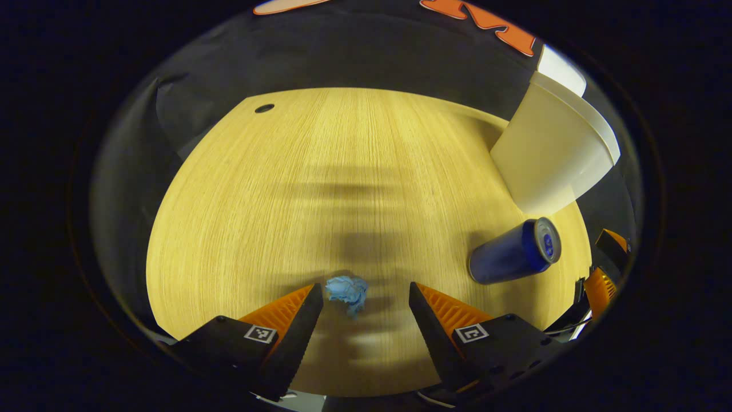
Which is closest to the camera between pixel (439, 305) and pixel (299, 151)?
pixel (439, 305)
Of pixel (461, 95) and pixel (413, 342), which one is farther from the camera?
pixel (461, 95)
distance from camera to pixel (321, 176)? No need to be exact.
10 inches
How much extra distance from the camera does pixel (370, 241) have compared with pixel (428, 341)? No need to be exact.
5 inches
